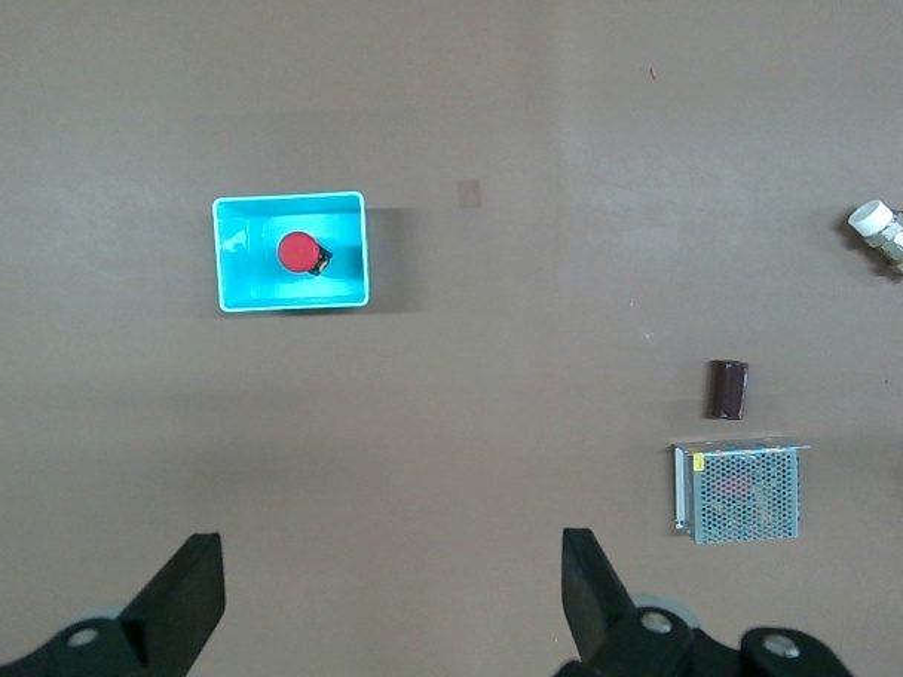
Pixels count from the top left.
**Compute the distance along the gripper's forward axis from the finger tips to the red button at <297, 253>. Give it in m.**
0.387 metres

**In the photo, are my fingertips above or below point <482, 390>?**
below

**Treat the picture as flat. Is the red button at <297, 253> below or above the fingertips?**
above

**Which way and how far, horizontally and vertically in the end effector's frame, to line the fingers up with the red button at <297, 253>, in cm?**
11.7 centimetres left / 9.8 centimetres up

